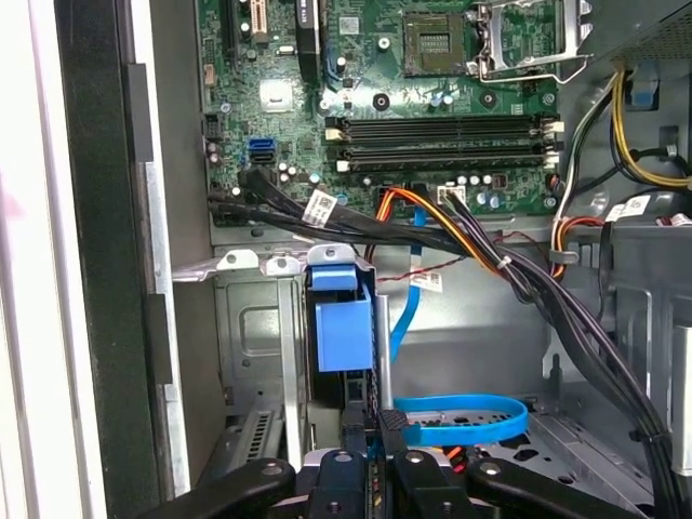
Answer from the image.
- I'd like the distance from the camera to the metal cage at (250, 325). Measure in inches. Tell me briefly.
- Depth: 12.4 inches.
- From this vantage point, how far off is the surface at (515, 100)? Measure in inches. Tell me briefly.
- Roughly 11.8 inches from the viewpoint.
- does the surface at (124, 64) exceed 9 inches in distance from the camera
(Y/N)
- N.
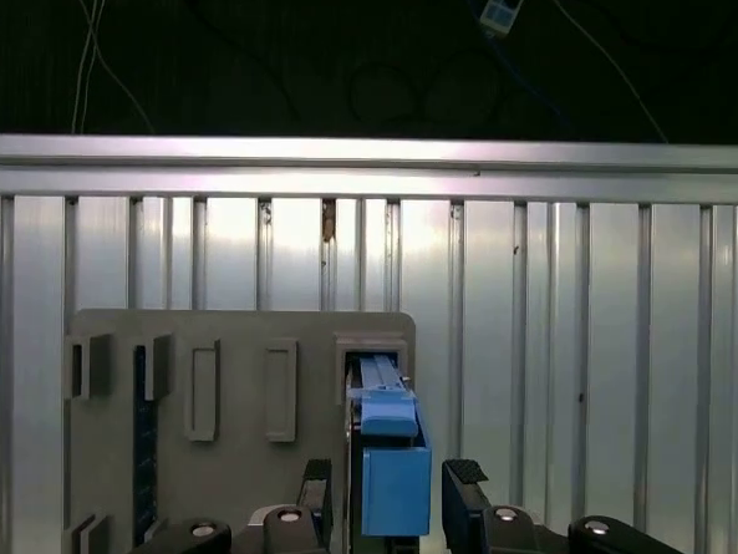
- I'd like the distance from the camera to the table at (585, 361). Measure in inches. Tell me briefly.
- Depth: 12.5 inches.
- From this vantage point, how far off is the blue-bracketed disk at (397, 499)? Measure in inches. Tell me briefly.
- Roughly 5.7 inches from the viewpoint.
- does the surface at (301, 548) exceed 6.1 inches in distance from the camera
(Y/N)
- N.
